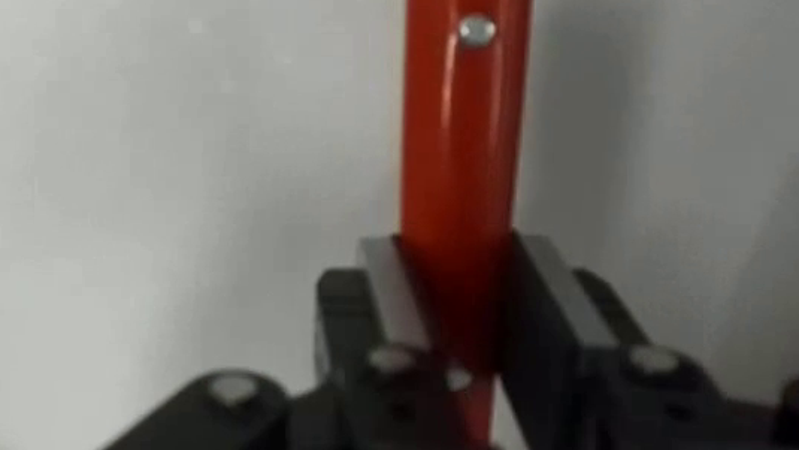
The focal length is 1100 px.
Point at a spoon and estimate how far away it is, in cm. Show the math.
Position in the image: (468, 85)
Edge pixels: (402, 168), (514, 177)
Span in pixels = √((514 − 402)² + (177 − 168)²) = 112 px
Actual span ≈ 1.6 cm
Depth = focal length × actual span ÷ span in pixels = 1100 × 1.6 ÷ 112 = 15.7 cm
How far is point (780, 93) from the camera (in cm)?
18.8
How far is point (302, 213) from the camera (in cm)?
20.2
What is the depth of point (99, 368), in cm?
21.4
